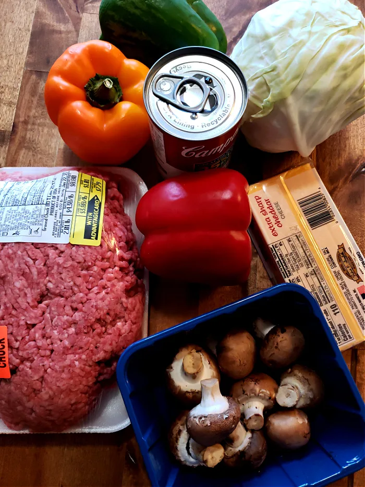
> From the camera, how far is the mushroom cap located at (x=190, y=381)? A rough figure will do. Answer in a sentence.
Relative to the camera, the mushroom cap located at (x=190, y=381) sits at a depth of 342 millimeters.
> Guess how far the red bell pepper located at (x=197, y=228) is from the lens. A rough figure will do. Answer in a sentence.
The z-distance from the camera to the red bell pepper located at (x=197, y=228) is 354 millimeters.
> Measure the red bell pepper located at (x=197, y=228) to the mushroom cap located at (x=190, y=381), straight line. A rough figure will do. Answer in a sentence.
The mushroom cap located at (x=190, y=381) lies at a distance from the red bell pepper located at (x=197, y=228) of about 108 millimeters.
